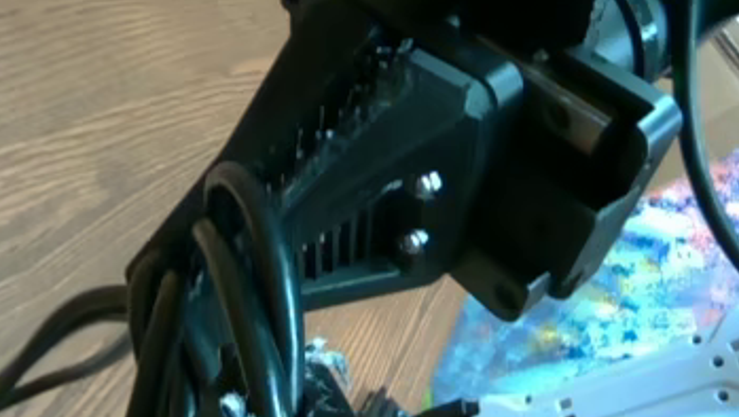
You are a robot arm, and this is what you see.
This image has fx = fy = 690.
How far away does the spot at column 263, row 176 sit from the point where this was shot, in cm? 14.2cm.
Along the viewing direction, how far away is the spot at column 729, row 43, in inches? 34.6in.
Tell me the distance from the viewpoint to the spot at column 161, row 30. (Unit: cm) 73.8cm.
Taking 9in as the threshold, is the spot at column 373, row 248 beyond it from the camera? No.
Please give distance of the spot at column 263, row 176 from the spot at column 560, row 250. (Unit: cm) 7.1cm.
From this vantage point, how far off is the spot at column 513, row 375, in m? 1.152m.
